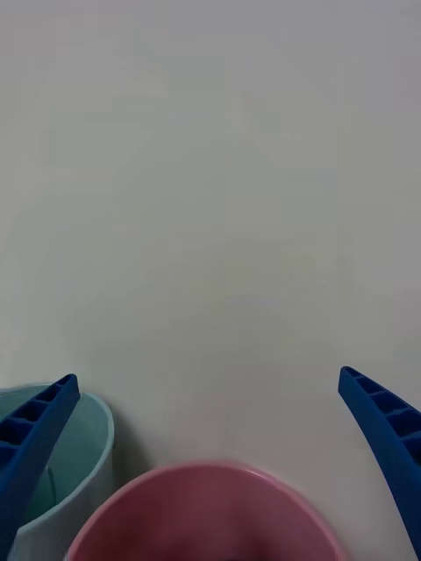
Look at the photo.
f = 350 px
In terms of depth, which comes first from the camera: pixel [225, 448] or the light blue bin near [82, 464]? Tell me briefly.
The nearer one is pixel [225, 448].
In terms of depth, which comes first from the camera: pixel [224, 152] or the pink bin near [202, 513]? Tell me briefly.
The nearer one is pixel [224, 152].
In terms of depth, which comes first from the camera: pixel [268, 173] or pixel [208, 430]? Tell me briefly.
The nearer one is pixel [268, 173].
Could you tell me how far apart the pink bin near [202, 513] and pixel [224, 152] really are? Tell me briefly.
About 10.1 in apart.
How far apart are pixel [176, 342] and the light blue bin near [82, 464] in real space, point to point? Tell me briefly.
7.2 in or so.
